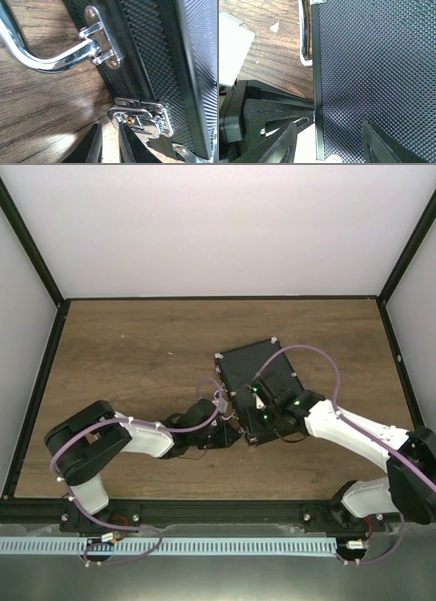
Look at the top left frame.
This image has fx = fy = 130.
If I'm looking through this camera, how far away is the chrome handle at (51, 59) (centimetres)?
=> about 6.4 centimetres
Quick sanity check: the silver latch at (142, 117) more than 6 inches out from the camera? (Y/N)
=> N
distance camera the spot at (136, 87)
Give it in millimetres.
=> about 83 millimetres
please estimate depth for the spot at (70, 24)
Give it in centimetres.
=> about 8.4 centimetres
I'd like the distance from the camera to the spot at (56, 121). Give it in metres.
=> about 0.079 metres
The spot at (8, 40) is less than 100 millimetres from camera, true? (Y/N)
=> Y
